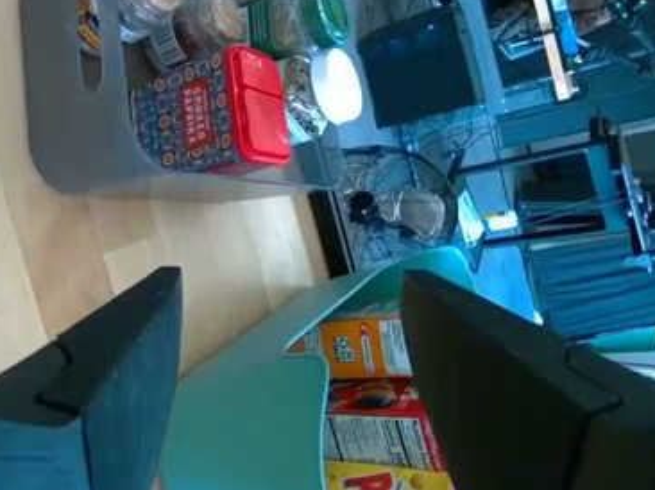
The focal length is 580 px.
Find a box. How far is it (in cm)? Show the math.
Position in the image: (376, 430)
Endpoints: (384, 380), (384, 464)
Apparent size = 464 - 380 = 84 px
Real size ≈ 5.3 cm
Depth = focal length * real size / apparent size = 580 * 5.3 / 84 = 36.6 cm
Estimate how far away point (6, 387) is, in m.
0.063
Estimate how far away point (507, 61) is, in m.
2.998
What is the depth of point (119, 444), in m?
0.069
